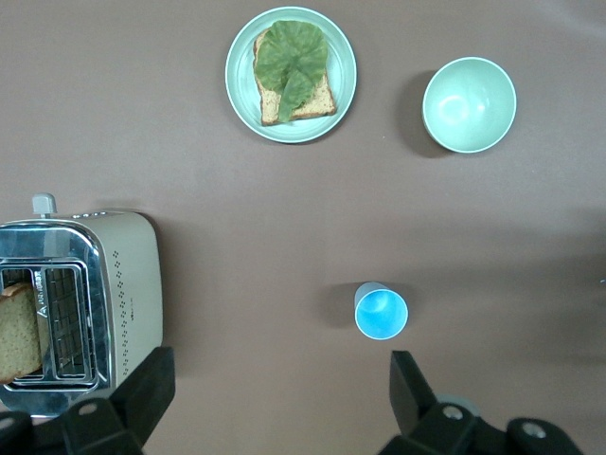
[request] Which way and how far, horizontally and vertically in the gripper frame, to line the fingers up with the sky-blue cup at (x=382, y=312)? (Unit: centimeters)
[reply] The gripper should go 13.1cm to the right and 10.4cm down.
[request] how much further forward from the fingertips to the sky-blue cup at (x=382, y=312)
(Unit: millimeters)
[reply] Approximately 416mm.
